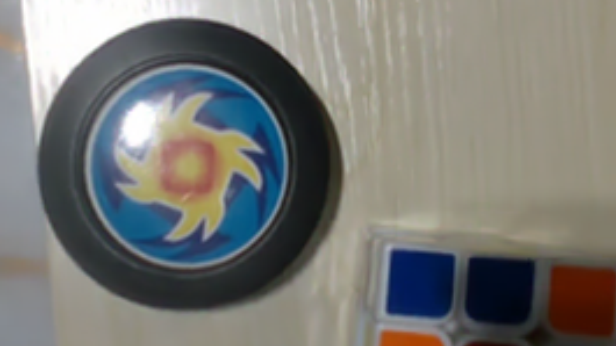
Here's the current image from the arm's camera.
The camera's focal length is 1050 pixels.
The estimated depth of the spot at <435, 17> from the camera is 293 millimetres.
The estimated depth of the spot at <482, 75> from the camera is 294 millimetres.
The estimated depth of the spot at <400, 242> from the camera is 240 millimetres.
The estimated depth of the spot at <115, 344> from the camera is 289 millimetres.
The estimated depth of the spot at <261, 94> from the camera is 261 millimetres.
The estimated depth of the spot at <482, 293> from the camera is 240 millimetres.
